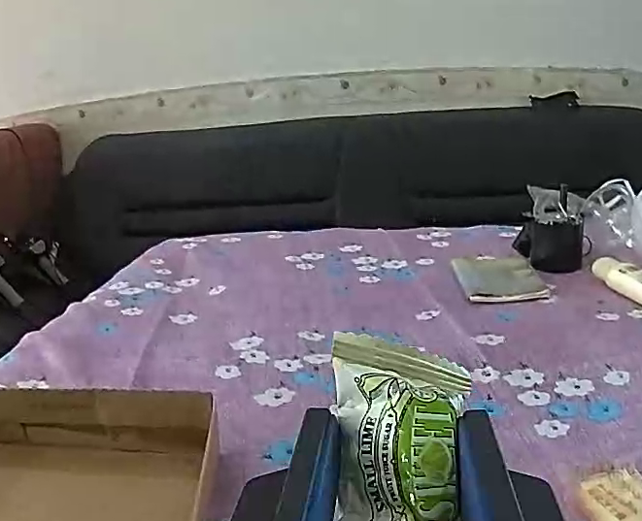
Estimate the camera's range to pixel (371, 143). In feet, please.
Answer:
5 feet
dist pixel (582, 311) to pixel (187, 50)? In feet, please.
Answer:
5 feet
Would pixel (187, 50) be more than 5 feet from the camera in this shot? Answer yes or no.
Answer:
Yes
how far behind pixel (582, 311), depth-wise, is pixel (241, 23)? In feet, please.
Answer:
4 feet
